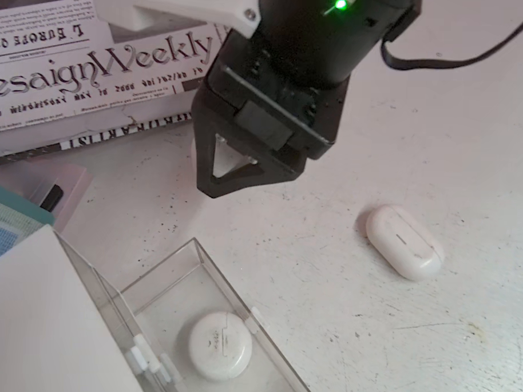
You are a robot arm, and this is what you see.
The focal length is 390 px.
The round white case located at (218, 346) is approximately 0.048 metres in width.
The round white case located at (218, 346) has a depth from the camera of 0.292 metres.
